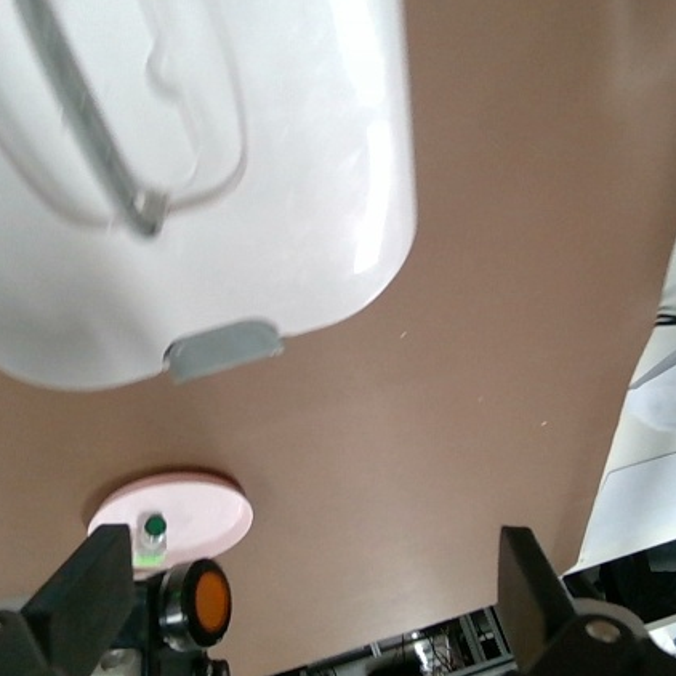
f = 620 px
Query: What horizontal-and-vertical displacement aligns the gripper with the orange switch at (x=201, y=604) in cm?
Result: left by 8.5 cm, then down by 12.9 cm
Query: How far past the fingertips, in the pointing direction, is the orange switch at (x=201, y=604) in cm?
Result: 20.7 cm
